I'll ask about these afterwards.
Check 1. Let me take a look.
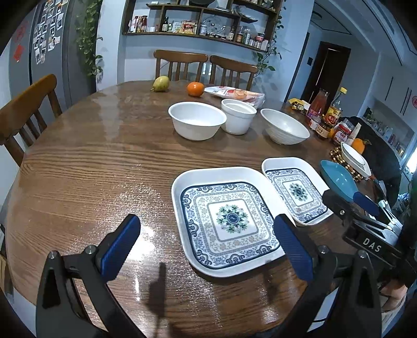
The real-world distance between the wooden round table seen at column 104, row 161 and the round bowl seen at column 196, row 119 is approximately 216 mm.
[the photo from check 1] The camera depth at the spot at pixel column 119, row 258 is 72 mm.
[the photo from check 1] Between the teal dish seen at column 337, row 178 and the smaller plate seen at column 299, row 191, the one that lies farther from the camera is the teal dish.
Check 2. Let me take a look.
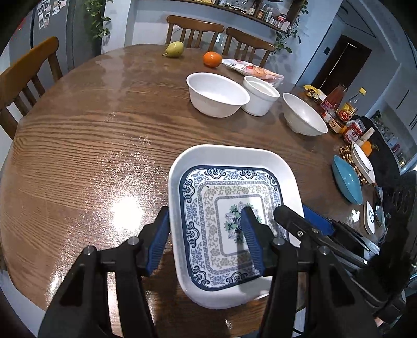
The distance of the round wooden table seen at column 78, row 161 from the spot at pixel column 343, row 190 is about 471 mm.
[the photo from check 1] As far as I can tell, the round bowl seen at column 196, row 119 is 347 mm from the camera.
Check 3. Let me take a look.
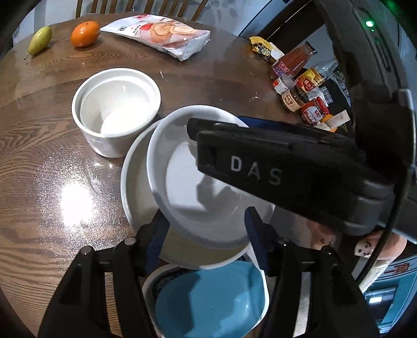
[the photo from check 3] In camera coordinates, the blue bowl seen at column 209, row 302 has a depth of 135 mm.
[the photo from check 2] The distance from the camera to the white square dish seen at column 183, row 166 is 143 mm.
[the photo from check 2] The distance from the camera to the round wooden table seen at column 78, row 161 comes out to 152 mm.
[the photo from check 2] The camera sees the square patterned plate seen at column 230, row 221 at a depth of 140 mm.
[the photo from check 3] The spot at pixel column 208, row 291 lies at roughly 135 mm from the camera.
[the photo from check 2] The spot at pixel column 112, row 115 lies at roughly 210 mm from the camera.
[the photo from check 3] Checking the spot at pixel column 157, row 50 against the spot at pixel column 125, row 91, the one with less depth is the spot at pixel column 125, row 91.
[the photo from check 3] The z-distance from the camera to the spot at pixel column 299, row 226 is 264 mm.
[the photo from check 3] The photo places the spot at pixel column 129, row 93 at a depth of 143 mm.
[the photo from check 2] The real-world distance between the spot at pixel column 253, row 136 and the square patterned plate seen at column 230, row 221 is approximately 180 mm.
